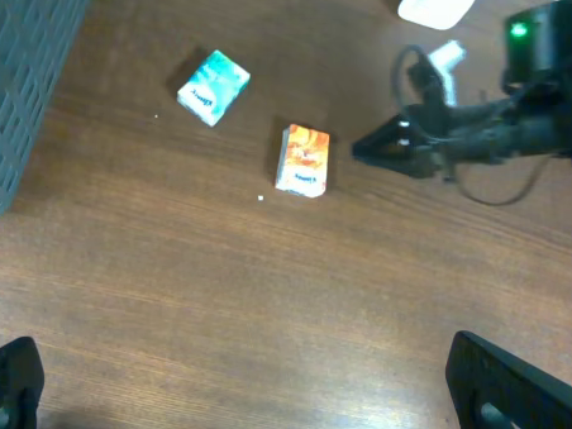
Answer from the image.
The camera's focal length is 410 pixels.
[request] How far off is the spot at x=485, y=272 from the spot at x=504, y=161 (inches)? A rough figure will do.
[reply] About 8 in.
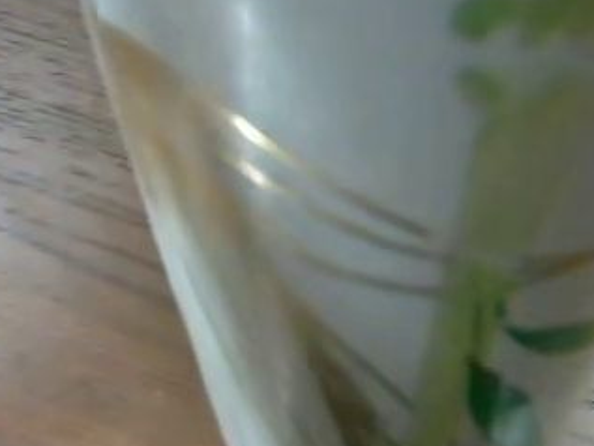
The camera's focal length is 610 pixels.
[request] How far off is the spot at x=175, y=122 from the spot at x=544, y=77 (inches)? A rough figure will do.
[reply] About 3 in.
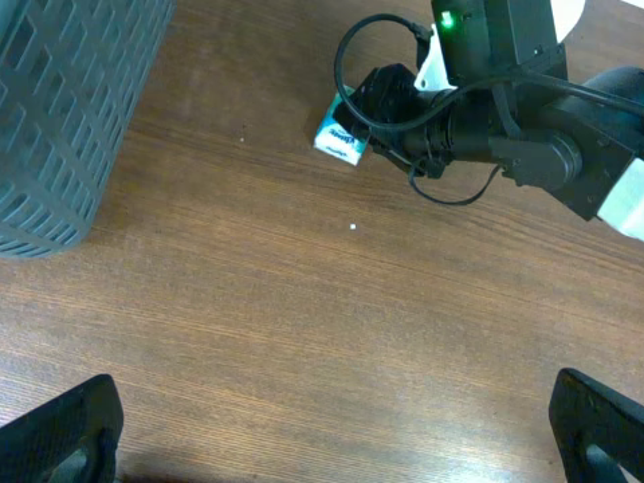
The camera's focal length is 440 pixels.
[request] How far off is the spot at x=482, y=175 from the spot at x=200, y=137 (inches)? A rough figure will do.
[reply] About 13 in.
